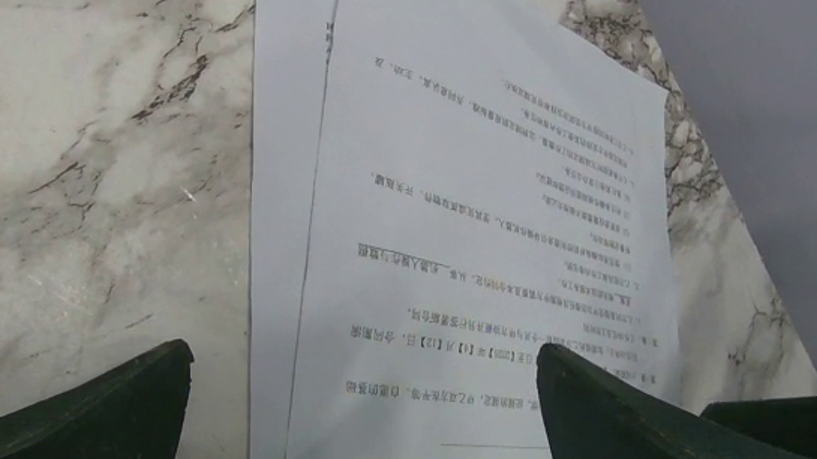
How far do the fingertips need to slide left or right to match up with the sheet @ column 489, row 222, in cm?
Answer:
Right by 4.6 cm.
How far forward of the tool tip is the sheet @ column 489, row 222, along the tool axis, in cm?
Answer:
8.5 cm.
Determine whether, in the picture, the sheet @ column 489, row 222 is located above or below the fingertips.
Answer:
Above.
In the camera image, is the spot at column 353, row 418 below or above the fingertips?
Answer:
Below.
